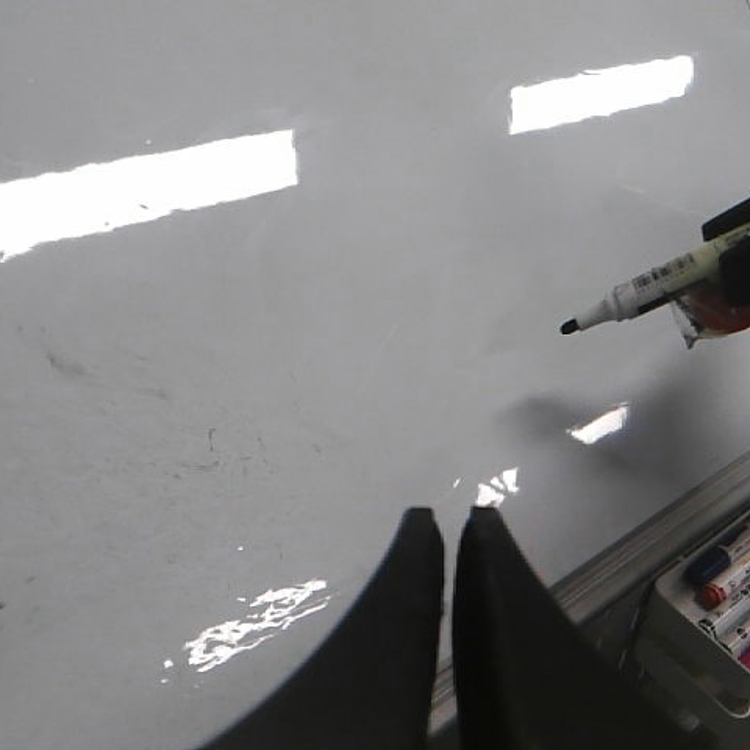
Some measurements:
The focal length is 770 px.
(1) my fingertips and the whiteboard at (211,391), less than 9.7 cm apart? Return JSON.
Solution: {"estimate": false}
